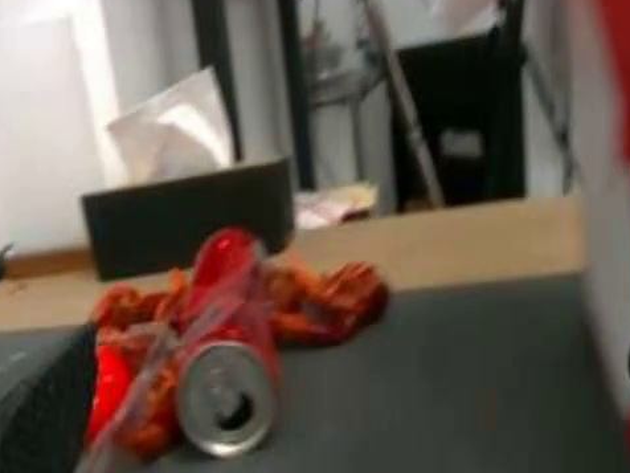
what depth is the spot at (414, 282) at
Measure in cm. 57.0 centimetres
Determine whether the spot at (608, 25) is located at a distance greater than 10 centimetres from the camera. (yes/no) Yes
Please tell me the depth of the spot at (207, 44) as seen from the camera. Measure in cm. 94.1 centimetres
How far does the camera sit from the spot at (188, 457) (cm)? 37.6 centimetres
